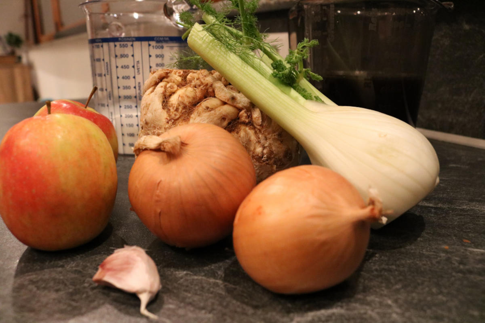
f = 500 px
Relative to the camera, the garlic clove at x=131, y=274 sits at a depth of 25 centimeters.
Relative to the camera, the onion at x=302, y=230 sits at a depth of 24 centimeters.
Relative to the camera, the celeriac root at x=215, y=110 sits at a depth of 36 centimeters.
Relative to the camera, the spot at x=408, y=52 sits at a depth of 41 centimeters.
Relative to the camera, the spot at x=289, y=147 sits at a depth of 37 centimeters.
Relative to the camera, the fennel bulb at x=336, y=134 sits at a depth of 30 centimeters.
